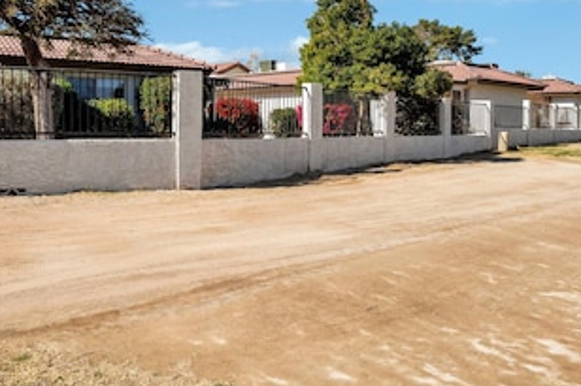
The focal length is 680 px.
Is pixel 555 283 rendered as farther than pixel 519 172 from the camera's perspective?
No

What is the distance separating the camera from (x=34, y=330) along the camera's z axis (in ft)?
17.9

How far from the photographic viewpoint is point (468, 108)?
28.4 m

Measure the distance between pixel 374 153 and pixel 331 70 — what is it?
555 cm

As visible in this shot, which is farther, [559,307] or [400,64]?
[400,64]

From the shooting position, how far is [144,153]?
14091 millimetres

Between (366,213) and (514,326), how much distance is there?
5.92m

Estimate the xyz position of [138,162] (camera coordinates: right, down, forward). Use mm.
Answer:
(-3184, -636, 14028)

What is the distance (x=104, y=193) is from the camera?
13.4m

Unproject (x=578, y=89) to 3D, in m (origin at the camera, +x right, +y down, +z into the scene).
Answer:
(24.49, -9.02, 60.15)

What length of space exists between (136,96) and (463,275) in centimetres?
932

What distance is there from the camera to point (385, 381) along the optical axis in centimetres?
497

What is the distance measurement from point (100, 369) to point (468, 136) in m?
24.2

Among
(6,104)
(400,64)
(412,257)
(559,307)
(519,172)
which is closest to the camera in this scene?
(559,307)

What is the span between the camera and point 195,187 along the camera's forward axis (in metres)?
15.0

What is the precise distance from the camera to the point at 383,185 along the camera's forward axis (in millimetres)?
16574

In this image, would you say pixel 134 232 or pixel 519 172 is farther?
pixel 519 172

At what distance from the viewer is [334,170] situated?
19517mm

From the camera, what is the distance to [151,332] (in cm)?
558

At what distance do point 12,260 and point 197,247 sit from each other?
2304mm

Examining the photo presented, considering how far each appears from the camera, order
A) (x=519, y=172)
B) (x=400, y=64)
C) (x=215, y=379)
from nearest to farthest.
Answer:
(x=215, y=379), (x=519, y=172), (x=400, y=64)

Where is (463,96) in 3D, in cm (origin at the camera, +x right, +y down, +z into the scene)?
(1022, -580, 4129)

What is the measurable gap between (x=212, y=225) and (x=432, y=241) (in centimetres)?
331
